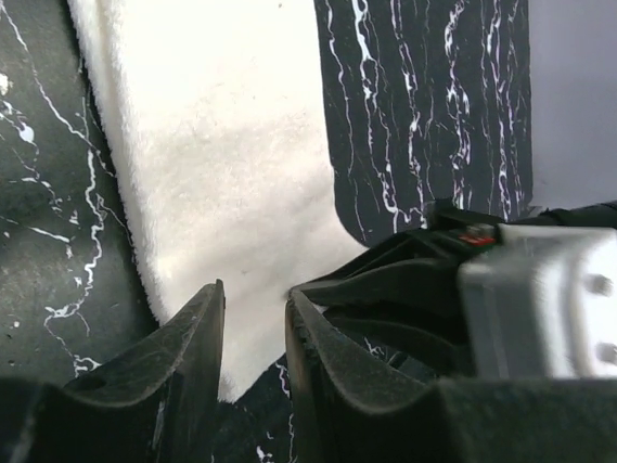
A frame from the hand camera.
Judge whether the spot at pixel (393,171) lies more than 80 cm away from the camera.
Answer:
no
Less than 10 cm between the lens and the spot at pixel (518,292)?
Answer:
no
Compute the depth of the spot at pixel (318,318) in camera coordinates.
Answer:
~11.0 cm
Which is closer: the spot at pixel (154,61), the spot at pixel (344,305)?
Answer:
the spot at pixel (154,61)
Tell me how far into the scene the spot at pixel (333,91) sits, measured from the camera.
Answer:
~34.4 cm
